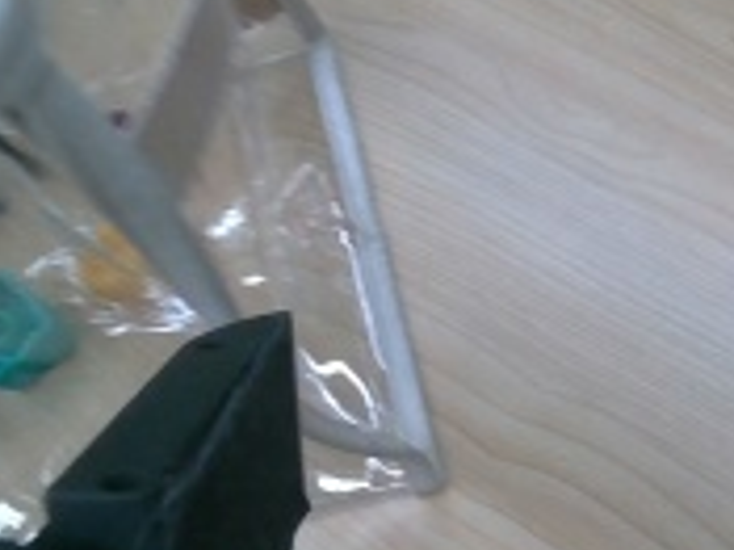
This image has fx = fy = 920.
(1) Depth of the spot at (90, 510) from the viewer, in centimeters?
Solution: 7.0 centimeters.
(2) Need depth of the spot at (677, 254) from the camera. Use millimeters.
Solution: I'd say 306 millimeters.
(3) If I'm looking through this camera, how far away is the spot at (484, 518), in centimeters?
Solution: It's about 28.4 centimeters away.
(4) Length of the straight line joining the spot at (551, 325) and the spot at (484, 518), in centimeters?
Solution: Around 6.9 centimeters.
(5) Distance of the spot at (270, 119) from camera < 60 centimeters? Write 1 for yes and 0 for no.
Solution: 1
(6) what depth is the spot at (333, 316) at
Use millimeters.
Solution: About 332 millimeters.
